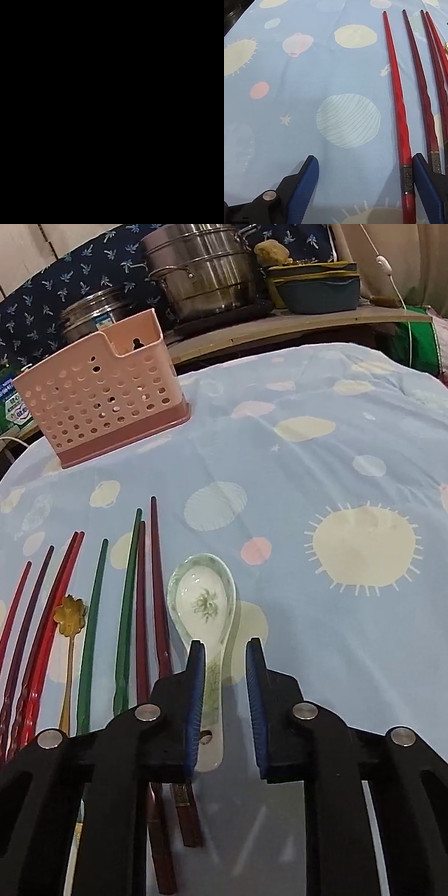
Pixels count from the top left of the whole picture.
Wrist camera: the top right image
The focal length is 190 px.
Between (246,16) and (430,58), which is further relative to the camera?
(246,16)

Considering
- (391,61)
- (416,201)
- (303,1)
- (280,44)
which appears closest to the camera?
(416,201)

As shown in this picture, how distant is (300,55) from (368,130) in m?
0.105

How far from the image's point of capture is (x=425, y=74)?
0.516 feet

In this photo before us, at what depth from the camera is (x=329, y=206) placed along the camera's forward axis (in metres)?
0.109

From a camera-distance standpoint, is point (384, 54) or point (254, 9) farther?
point (254, 9)

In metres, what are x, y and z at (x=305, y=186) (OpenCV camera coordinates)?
(-0.017, 0.039, 0.093)

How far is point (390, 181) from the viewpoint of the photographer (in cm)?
11.3

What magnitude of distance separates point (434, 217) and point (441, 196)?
10 millimetres

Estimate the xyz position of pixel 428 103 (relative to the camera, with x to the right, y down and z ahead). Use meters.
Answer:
(0.074, -0.007, 0.139)

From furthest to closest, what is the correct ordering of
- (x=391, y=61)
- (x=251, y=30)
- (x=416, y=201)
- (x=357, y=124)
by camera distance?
(x=251, y=30) > (x=391, y=61) > (x=357, y=124) > (x=416, y=201)

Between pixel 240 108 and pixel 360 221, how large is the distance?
13.3cm

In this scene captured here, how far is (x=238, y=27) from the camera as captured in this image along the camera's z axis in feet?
0.780

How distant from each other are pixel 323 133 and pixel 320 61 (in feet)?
0.244

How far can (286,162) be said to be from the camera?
0.127 metres

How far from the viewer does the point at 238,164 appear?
12.9cm

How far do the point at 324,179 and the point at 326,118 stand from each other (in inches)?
1.79

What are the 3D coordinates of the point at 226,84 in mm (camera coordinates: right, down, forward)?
(-117, -27, 175)

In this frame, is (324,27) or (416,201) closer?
(416,201)

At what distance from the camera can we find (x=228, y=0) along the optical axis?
0.441 m

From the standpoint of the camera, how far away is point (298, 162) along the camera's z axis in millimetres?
127

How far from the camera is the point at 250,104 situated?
157 millimetres

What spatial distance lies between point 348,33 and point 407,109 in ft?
0.365
